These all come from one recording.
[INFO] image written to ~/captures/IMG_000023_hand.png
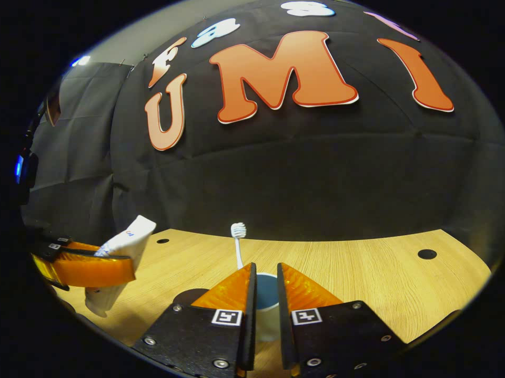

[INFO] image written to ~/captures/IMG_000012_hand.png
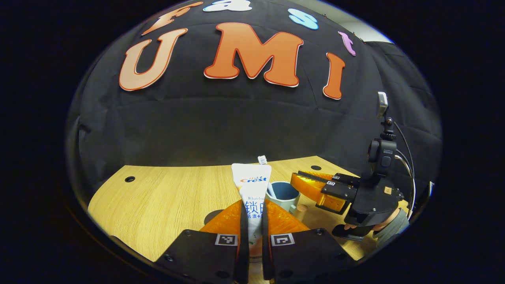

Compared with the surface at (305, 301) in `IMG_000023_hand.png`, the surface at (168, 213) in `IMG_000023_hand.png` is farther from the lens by 55 cm.
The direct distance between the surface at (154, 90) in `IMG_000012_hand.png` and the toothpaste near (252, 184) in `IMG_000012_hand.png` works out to 48 cm.
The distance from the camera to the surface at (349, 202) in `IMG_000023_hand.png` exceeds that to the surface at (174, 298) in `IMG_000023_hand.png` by 13 cm.
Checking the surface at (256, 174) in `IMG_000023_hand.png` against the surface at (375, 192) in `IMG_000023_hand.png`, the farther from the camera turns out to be the surface at (256, 174) in `IMG_000023_hand.png`.
